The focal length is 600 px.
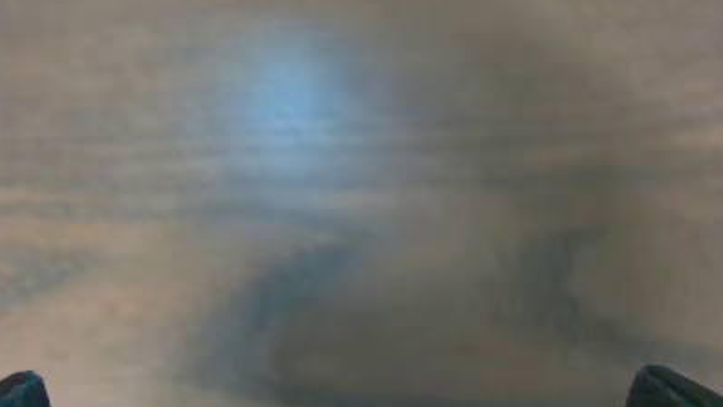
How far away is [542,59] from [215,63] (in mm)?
115

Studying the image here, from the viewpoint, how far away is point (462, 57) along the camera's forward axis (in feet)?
0.693

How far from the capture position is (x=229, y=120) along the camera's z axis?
0.196 meters

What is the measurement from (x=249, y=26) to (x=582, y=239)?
0.134 m

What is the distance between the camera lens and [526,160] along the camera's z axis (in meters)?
0.197

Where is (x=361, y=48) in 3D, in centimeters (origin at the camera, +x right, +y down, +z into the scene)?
(0.0, -5.5, 21.0)

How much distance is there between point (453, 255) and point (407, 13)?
93mm

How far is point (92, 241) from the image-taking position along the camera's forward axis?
17.6cm

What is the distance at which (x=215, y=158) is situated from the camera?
7.48 inches

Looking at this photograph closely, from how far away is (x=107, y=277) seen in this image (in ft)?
0.564

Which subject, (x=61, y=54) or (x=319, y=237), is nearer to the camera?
(x=319, y=237)

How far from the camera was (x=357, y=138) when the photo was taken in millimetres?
196

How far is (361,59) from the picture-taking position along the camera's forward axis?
0.208m

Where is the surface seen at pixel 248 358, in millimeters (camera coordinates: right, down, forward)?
(-32, 43, 166)

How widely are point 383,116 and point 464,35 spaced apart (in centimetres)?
4.5

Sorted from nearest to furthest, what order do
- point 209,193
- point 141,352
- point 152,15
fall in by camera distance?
point 141,352
point 209,193
point 152,15

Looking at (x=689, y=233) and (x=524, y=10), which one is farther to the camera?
(x=524, y=10)

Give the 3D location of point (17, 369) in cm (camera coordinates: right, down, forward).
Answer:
(-9.6, 4.6, 16.0)

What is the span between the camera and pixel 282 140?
194 mm

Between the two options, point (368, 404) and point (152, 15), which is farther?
point (152, 15)

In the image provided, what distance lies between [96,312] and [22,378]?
3.24 inches

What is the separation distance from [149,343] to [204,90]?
0.086 m

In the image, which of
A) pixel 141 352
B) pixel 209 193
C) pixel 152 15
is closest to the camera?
pixel 141 352
